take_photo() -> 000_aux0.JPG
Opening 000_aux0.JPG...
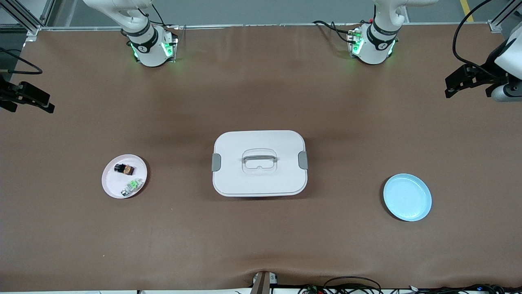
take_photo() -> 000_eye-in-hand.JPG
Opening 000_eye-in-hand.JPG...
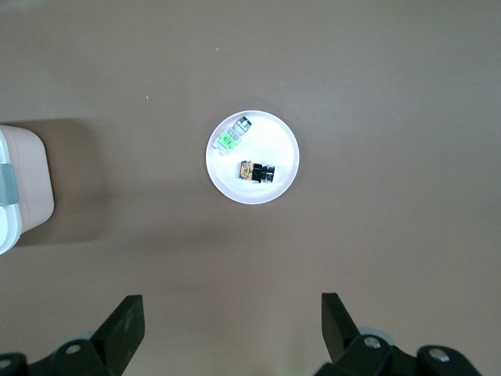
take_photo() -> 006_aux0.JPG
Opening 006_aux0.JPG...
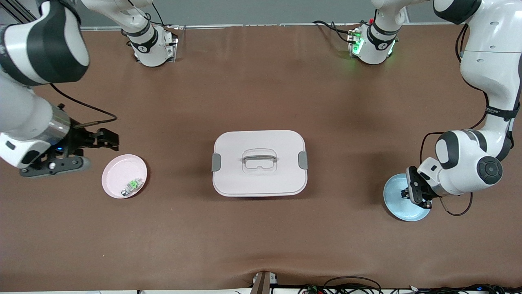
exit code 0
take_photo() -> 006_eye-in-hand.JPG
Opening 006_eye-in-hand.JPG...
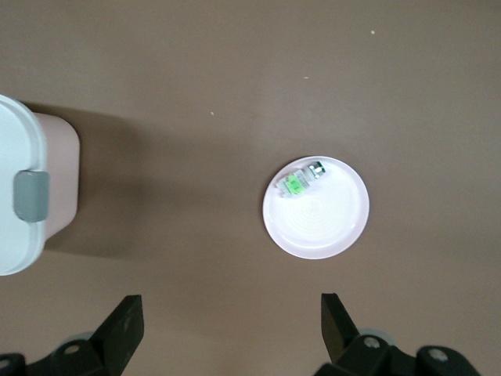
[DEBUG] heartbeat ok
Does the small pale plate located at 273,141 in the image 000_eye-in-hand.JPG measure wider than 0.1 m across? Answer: Yep
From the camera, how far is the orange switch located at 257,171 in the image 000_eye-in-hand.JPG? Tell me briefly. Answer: Approximately 0.591 m.
